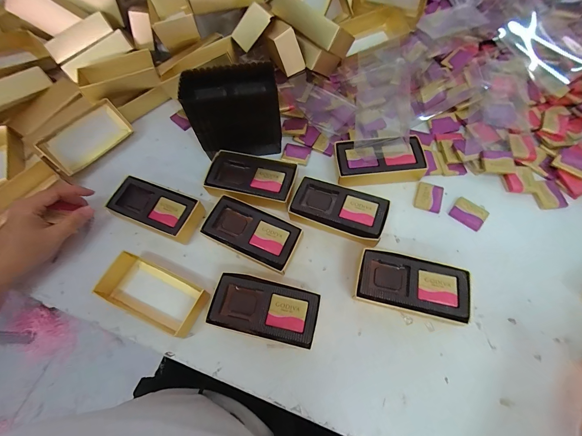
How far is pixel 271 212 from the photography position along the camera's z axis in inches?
13.44

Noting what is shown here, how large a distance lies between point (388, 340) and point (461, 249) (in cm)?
14.7

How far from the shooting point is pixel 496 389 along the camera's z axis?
27.7 cm

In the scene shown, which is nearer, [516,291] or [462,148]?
[516,291]

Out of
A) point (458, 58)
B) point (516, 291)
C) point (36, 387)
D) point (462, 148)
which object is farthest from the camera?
point (36, 387)

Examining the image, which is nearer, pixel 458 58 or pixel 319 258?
pixel 319 258

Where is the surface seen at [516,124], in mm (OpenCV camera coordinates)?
(322, -134, 396)

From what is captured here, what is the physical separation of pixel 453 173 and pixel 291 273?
26.4cm

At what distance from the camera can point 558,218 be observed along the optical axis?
1.142 ft

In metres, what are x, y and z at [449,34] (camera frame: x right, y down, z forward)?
(0.264, -0.306, 0.462)

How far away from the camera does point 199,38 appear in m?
0.42

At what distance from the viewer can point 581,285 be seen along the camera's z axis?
0.32 meters

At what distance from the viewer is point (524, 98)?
0.41 m

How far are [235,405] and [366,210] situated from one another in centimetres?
31.5

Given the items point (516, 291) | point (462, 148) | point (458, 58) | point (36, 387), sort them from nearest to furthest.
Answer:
1. point (516, 291)
2. point (462, 148)
3. point (458, 58)
4. point (36, 387)

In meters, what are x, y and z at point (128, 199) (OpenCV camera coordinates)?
(-0.214, -0.025, 0.364)

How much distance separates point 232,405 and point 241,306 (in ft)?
0.59

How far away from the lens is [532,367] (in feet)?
0.93

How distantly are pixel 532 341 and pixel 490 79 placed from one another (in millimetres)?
364

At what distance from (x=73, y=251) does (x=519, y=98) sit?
2.173ft

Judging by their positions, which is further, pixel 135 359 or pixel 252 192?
pixel 135 359

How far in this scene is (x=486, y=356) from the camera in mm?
289

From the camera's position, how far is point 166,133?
17.65 inches
